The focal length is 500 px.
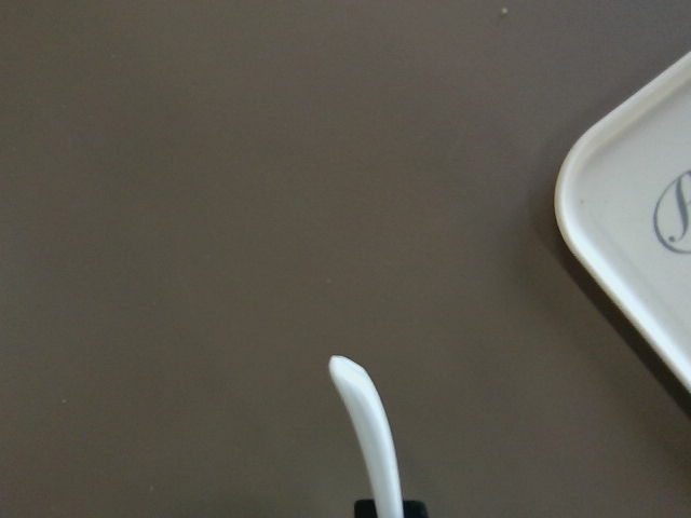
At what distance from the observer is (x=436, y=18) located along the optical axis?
22.0 cm

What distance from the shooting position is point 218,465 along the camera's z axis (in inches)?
9.90

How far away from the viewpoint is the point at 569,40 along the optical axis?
0.21 meters

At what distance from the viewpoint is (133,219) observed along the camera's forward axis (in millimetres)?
258

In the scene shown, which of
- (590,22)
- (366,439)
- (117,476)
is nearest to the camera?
(366,439)

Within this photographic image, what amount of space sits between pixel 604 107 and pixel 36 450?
334 mm

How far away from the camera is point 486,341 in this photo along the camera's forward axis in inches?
8.65

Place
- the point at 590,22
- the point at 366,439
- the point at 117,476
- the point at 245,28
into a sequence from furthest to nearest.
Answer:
the point at 117,476 > the point at 245,28 > the point at 590,22 > the point at 366,439

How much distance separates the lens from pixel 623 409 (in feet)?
0.68

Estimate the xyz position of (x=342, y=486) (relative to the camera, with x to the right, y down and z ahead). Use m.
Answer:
(-0.002, 0.109, 0.237)

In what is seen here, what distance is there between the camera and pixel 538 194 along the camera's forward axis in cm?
21.3

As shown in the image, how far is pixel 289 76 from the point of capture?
23.7 cm

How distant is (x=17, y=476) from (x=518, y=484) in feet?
0.88

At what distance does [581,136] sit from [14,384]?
0.32 metres

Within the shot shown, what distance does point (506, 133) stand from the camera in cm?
21.5

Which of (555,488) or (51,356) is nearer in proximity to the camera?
(555,488)

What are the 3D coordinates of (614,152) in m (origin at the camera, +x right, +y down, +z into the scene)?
(0.109, -0.043, 0.202)

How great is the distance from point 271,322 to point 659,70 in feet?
0.65

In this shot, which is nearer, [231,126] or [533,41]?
[533,41]

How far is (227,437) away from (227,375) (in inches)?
1.24

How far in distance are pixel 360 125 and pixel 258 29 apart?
2.74 inches

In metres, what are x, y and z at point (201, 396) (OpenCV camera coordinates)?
(-0.074, 0.070, 0.252)

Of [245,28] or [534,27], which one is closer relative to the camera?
[534,27]
